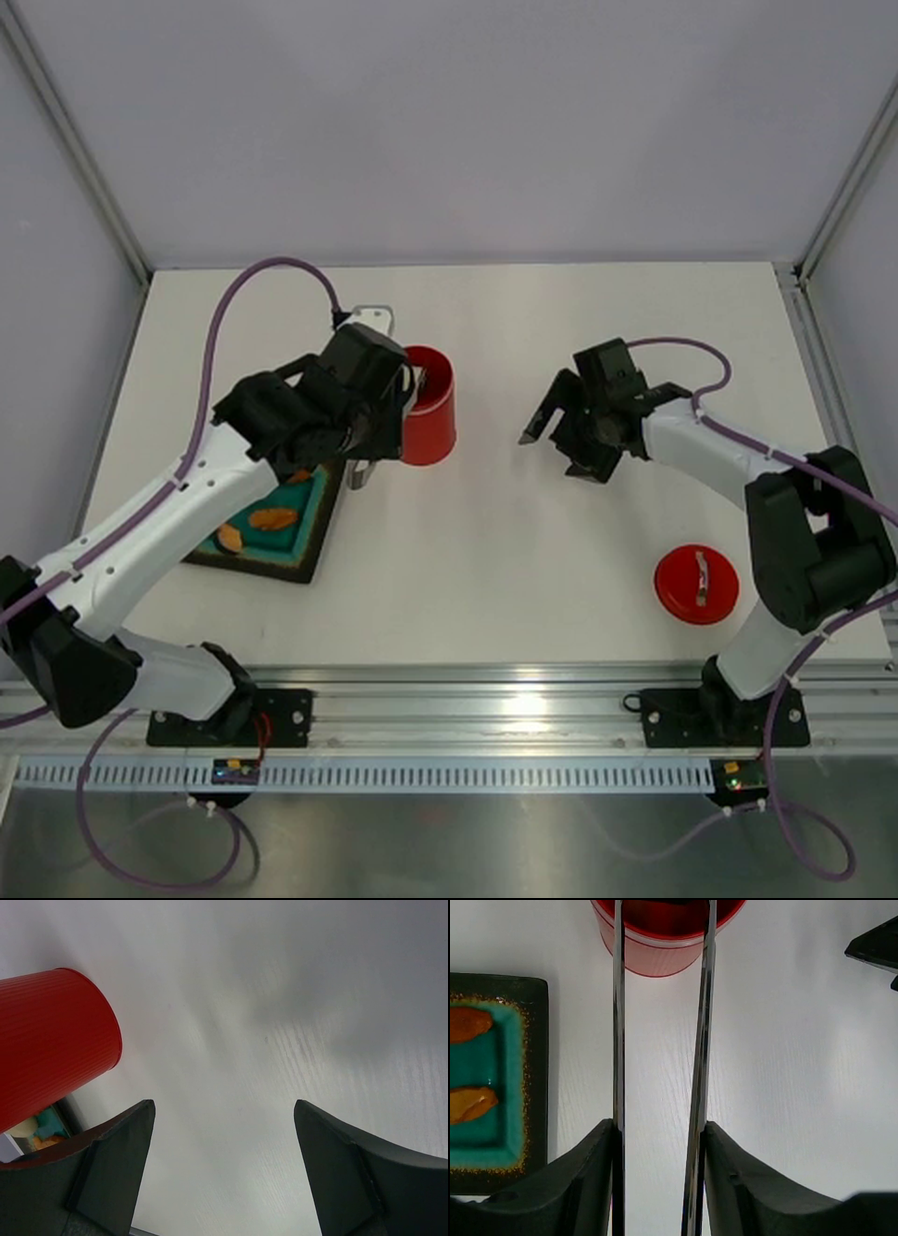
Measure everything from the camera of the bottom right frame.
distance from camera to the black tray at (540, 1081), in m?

0.331 metres from the camera.

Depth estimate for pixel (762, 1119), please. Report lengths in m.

Depth: 0.378 metres.

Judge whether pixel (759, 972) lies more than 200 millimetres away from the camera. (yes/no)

Yes

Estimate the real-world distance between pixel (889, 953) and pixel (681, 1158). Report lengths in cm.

Roughly 25.4 centimetres.

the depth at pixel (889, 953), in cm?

Somewhere near 26.0 centimetres.

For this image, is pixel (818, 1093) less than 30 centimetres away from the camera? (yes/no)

No

